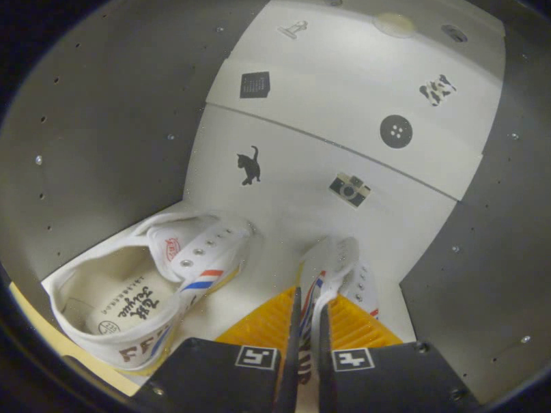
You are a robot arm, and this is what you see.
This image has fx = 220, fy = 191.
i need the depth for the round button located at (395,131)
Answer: Roughly 20.9cm.
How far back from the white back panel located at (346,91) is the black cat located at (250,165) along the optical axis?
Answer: About 5.8cm.
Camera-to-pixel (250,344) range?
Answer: Somewhere near 8.4cm.
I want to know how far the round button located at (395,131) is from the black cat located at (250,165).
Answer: Close to 17.6cm.
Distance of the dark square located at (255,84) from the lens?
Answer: Approximately 23.3cm.
